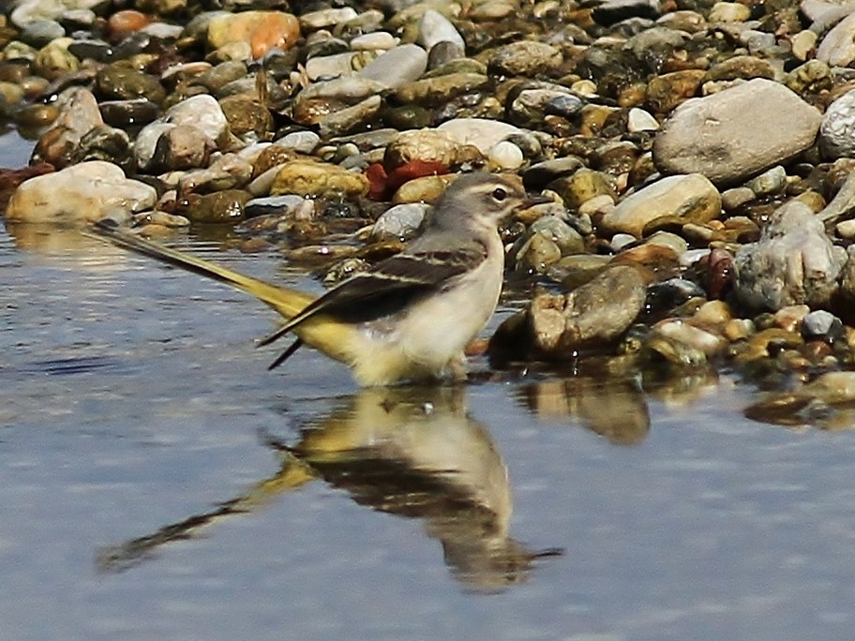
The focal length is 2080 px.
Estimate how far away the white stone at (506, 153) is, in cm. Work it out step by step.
Edge pixels: (487, 156), (523, 156)
Actual size ≈ 23.9 cm
Apparent size = 523 − 487 = 36 px
Distance = focal length × actual size / apparent size = 2080 × 23.9 / 36 = 1380.9 cm
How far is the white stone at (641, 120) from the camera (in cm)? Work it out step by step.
Edge pixels: (626, 125), (660, 125)
Actual size ≈ 22.3 cm
Apparent size = 660 − 626 = 34 px
Distance = focal length × actual size / apparent size = 2080 × 22.3 / 34 = 1364.2 cm
